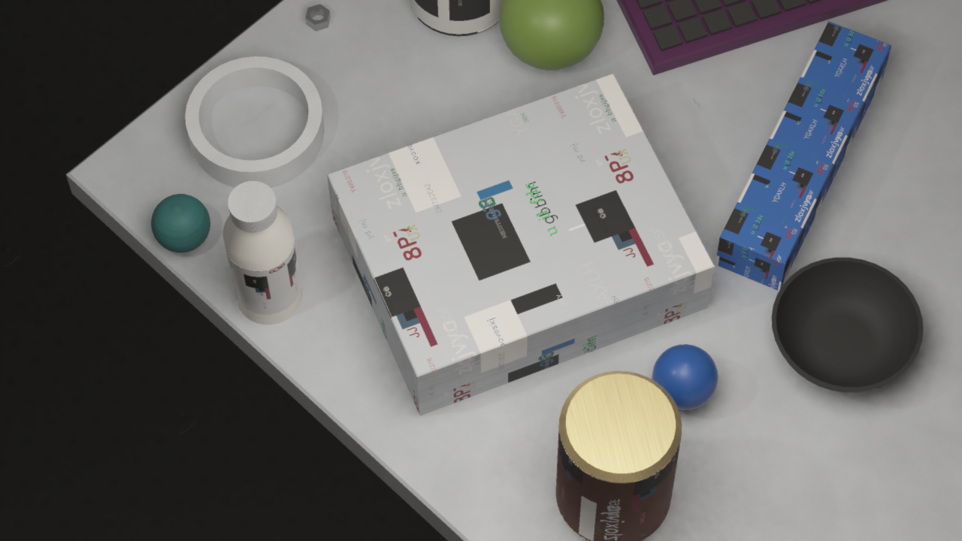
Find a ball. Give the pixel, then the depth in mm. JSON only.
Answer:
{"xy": [180, 223], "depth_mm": 1556}

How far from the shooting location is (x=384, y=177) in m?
1.546

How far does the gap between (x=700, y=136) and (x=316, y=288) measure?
29.0cm

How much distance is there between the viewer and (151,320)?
2.474 m

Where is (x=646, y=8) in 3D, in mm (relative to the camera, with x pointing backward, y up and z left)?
(-1665, 187, -118)

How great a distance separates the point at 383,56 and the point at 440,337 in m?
0.265

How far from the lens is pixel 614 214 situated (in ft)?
5.024

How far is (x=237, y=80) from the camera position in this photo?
164.1cm

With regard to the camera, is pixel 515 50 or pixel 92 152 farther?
pixel 92 152

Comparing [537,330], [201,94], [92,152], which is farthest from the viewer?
[92,152]

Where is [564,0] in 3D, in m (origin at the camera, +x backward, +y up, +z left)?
(-1.605, 0.186, -0.058)

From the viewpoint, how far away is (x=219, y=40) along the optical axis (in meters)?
2.645

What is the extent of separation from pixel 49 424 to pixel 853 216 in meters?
1.096

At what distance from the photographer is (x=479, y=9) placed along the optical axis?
1.643 meters

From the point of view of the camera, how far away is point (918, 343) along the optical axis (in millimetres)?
1517

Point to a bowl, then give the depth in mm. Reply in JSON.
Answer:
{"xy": [847, 324], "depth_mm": 1553}

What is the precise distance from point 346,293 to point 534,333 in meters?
0.151

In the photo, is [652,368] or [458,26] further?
[458,26]

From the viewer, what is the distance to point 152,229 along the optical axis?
157.1cm
